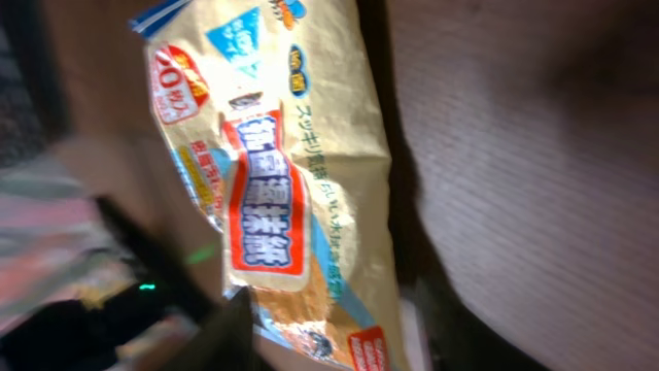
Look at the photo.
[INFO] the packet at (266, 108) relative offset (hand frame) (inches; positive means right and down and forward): -1.1, -1.5, 3.3
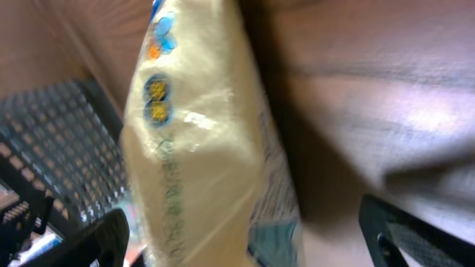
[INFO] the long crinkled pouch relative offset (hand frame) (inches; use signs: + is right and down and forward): -0.4, -0.3, 0.3
